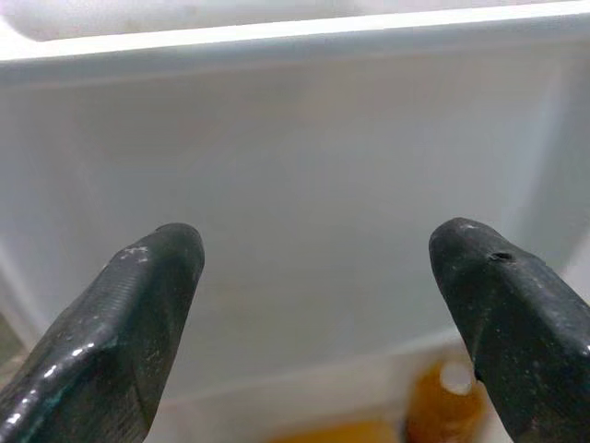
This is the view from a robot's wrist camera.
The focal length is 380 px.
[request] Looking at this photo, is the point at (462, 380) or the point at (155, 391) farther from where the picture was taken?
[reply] point at (462, 380)
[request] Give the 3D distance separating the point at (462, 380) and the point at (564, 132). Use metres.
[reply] 0.269
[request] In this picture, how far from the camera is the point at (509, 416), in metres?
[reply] 0.070
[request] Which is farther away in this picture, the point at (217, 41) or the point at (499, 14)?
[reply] point at (499, 14)
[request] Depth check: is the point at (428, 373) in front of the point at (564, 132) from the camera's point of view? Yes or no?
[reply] No.
